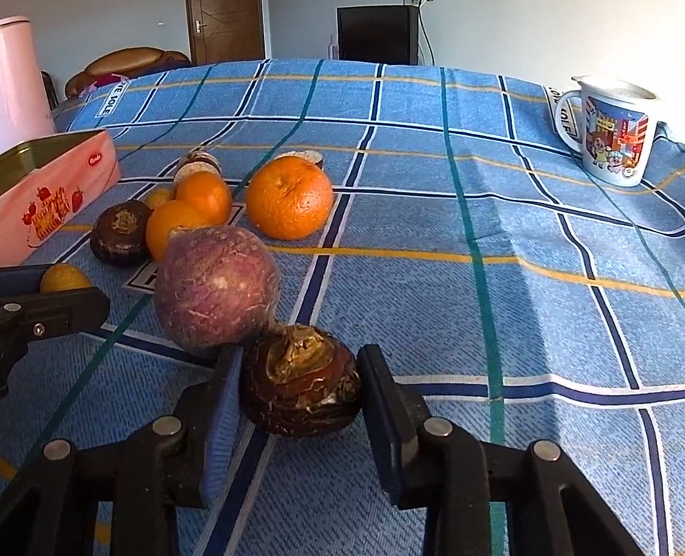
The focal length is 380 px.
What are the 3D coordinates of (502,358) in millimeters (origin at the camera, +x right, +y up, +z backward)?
(63, -32, -136)

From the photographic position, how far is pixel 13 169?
0.882 ft

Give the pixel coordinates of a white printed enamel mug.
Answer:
(612,131)

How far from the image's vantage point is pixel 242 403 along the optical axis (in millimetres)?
107

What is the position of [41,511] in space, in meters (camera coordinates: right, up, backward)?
(-0.049, -0.042, -0.039)

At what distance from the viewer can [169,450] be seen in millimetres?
65

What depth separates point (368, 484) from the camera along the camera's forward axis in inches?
3.98

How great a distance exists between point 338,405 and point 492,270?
0.382 ft

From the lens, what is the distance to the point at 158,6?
2917mm

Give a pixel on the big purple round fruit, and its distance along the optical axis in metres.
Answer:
[216, 297], 0.112 metres

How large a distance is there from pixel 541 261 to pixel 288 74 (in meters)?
0.378

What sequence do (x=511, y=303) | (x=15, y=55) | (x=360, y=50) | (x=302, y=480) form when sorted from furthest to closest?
1. (x=360, y=50)
2. (x=15, y=55)
3. (x=511, y=303)
4. (x=302, y=480)

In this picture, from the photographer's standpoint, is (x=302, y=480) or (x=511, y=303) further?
(x=511, y=303)

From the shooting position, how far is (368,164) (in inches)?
11.60

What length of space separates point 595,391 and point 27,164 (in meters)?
0.501

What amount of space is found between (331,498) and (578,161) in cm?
41.3

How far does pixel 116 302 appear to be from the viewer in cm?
16.0

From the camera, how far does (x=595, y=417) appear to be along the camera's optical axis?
11.4 cm

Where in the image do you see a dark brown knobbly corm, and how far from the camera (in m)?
[301, 387], 0.101 m

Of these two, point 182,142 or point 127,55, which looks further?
point 127,55
